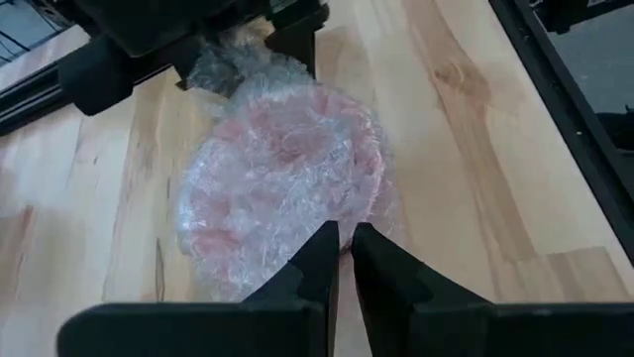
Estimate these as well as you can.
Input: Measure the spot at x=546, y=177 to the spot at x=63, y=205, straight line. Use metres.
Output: 0.444
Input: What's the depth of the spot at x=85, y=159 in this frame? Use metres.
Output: 0.369
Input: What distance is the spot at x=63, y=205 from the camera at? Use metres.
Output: 0.348
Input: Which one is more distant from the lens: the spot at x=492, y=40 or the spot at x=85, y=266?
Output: spot at x=85, y=266
